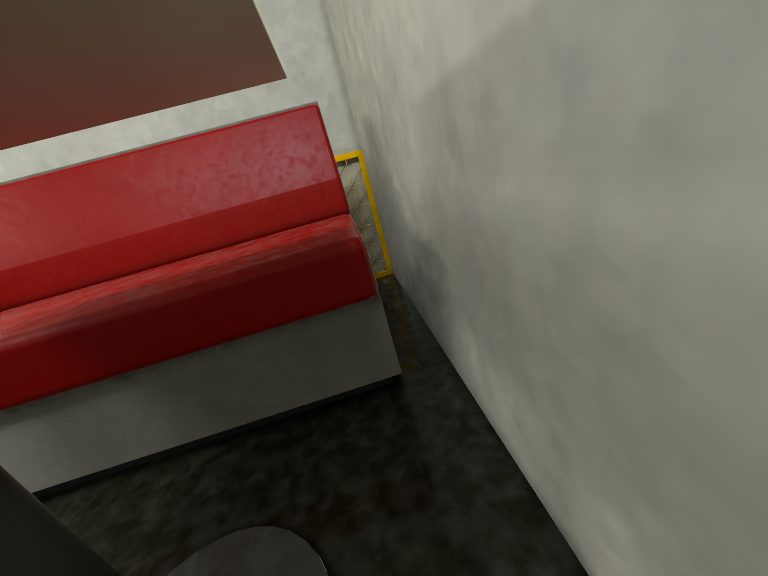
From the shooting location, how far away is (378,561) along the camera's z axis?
488 millimetres

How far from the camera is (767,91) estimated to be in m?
0.123

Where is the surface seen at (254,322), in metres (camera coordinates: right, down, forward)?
(-0.273, 0.073, 0.636)

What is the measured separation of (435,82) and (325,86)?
1131 mm

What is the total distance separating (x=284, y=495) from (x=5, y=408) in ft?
1.958

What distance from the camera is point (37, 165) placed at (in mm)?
1255

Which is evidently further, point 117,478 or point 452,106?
point 117,478

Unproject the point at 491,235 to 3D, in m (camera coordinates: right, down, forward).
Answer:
(0.142, -0.069, 0.397)

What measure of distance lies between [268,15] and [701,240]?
1.626 metres

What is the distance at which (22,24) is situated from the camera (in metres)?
0.212

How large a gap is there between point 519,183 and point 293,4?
146.4 centimetres

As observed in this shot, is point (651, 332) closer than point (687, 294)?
No

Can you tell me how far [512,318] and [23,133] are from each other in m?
0.697

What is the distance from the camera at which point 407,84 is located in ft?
1.775

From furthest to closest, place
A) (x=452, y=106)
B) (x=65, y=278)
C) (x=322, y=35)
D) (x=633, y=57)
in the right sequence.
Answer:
1. (x=322, y=35)
2. (x=65, y=278)
3. (x=452, y=106)
4. (x=633, y=57)

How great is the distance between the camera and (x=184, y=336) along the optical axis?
2.038 ft

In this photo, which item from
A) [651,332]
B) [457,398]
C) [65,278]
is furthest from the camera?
[65,278]

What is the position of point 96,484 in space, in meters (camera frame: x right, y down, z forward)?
(-0.756, 0.517, 0.793)

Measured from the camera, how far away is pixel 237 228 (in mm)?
941

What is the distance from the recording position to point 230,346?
688mm

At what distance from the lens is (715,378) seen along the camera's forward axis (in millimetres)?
176

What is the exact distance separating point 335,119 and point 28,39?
1.289 meters

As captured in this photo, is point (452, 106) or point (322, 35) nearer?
point (452, 106)
